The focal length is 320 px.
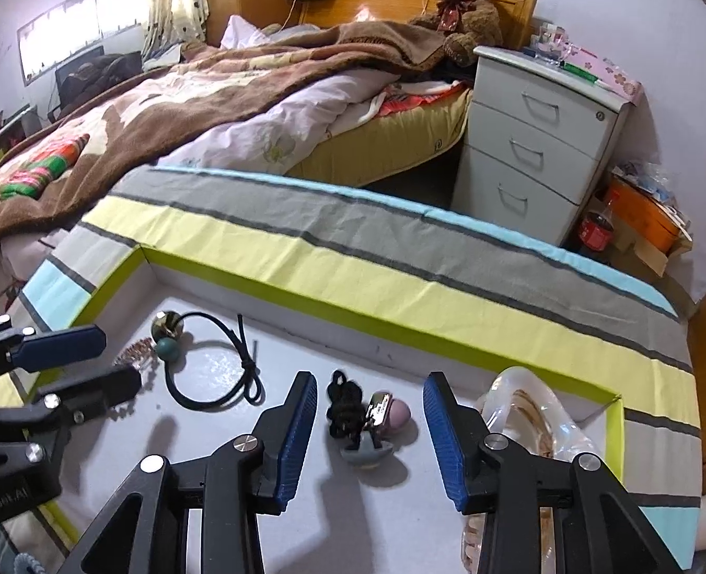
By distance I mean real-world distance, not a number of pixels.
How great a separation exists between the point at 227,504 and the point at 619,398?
15.4cm

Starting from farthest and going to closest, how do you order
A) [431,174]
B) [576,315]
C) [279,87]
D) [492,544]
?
[431,174] → [279,87] → [576,315] → [492,544]

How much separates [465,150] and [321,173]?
0.468 m

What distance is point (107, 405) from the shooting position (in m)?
0.100

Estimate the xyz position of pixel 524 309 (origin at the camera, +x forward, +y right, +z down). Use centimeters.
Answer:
(17.4, 10.3, 1.3)

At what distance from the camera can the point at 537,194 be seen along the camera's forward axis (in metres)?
0.738

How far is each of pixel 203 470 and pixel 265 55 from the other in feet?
4.231

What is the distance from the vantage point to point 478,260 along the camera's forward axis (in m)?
0.199

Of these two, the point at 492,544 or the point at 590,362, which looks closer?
the point at 492,544

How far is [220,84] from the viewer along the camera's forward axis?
0.761m

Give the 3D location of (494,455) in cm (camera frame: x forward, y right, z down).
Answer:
(6.8, 3.5, 4.2)

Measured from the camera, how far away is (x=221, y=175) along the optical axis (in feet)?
0.899

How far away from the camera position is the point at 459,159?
93.0 centimetres

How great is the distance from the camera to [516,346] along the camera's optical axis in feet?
0.519

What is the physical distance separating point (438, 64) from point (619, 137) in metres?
0.644

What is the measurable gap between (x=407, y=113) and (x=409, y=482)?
79.1 cm

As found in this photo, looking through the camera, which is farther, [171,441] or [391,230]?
[391,230]

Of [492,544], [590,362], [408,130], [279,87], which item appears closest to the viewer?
[492,544]

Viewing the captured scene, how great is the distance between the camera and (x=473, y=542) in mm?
91

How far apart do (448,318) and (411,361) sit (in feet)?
0.146

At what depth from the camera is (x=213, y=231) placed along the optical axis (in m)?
0.221

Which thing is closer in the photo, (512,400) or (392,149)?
(512,400)

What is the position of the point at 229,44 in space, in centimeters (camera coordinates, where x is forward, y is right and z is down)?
(133.6, -71.5, -137.8)
